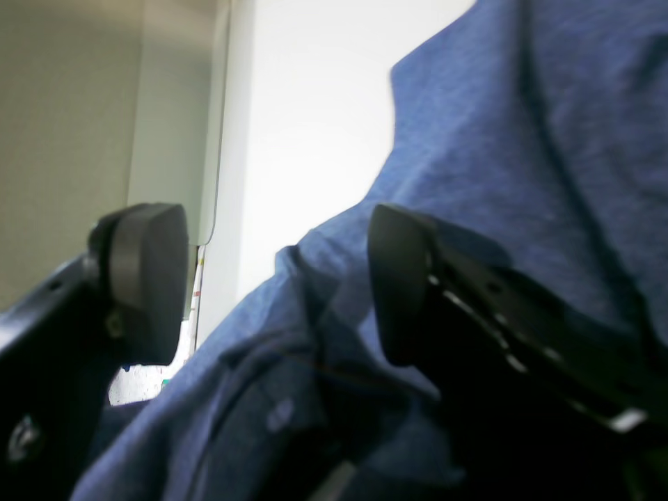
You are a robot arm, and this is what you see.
what is distance of the surface at (458, 273) to the camera
(Unit: centimeters) 7.4 cm
Hey, which is nearer the camera, the surface at (64, 337) or the surface at (240, 109)? the surface at (64, 337)
camera to the surface at (27, 200) distance pls
(Unit: centimeters) 40.2 cm
Which one is more in the foreground, the surface at (231, 257) or the surface at (189, 190)? the surface at (231, 257)
How far does the camera sit from the surface at (46, 215)? (Unit: centimeters) 41.3 cm
